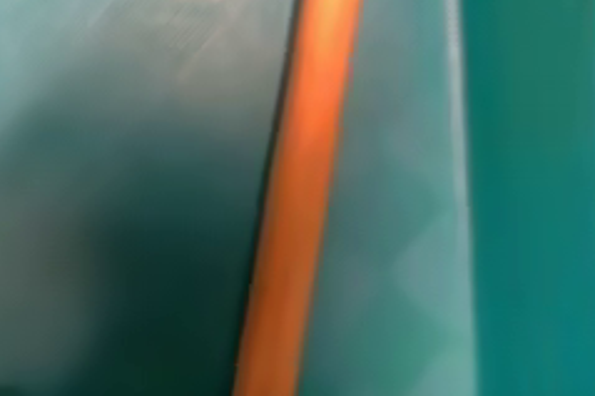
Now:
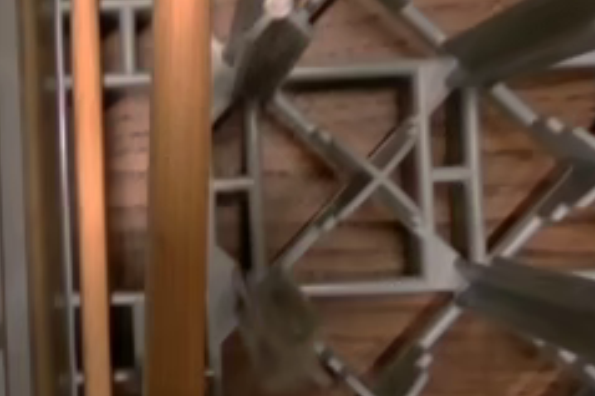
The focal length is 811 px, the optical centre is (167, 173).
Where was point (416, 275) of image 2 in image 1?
out of view
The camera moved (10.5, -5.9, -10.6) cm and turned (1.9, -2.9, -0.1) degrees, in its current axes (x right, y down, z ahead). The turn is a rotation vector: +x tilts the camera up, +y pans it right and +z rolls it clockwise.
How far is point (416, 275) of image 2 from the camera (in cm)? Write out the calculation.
In image 1: out of view, so can't triangulate
Estimated depth ≈ 19.3 cm
